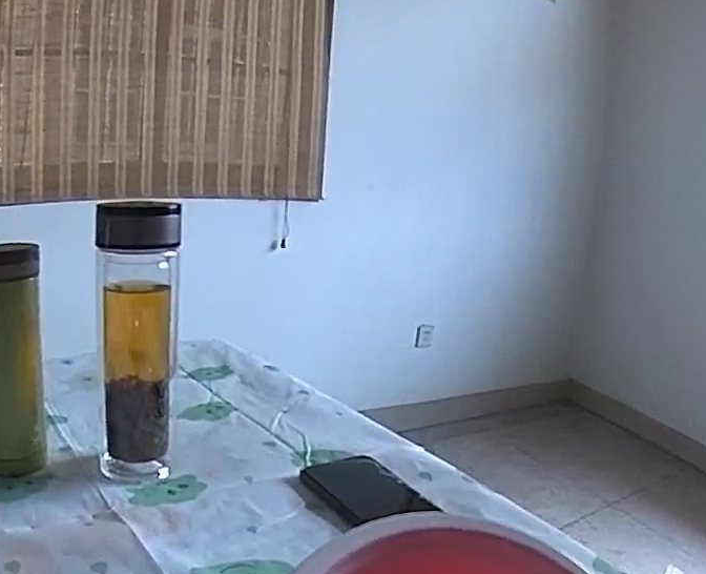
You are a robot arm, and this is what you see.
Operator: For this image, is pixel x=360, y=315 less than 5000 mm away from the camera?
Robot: Yes.
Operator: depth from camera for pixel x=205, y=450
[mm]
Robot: ~544 mm.
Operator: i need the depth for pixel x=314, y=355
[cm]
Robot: ~237.1 cm.
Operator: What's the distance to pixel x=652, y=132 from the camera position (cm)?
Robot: ~310.9 cm.
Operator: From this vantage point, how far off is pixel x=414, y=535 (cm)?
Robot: ~15.2 cm.
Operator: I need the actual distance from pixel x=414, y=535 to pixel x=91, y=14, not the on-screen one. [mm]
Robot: ~1929 mm.
